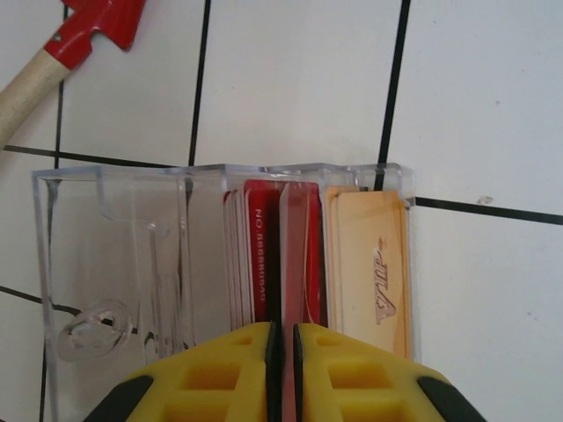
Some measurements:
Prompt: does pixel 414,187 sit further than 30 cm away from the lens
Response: no

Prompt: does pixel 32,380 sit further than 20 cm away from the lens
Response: yes

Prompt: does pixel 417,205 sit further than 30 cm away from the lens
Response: no

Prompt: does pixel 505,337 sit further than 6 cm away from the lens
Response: yes

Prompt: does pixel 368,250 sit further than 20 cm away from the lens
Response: no

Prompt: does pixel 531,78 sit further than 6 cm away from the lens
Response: yes

